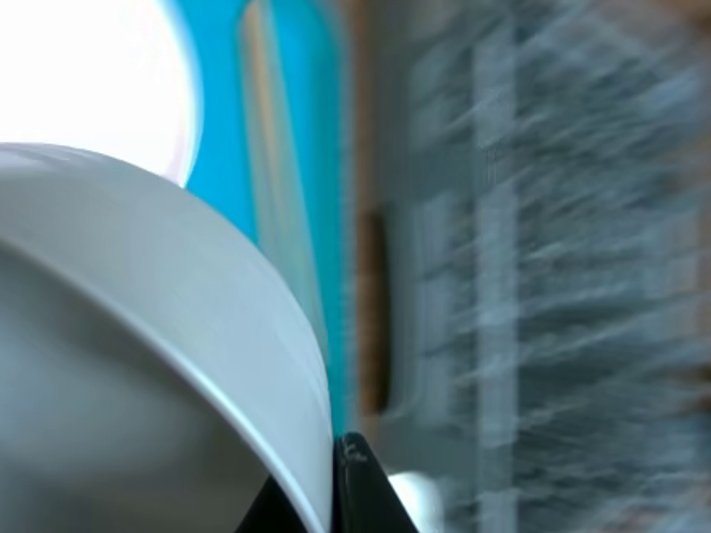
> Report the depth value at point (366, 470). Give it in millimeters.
About 75mm
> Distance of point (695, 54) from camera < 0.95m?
Yep
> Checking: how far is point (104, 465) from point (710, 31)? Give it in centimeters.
About 85cm
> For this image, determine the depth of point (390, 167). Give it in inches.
About 15in
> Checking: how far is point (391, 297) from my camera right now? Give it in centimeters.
About 38cm
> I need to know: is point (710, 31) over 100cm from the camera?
Nope
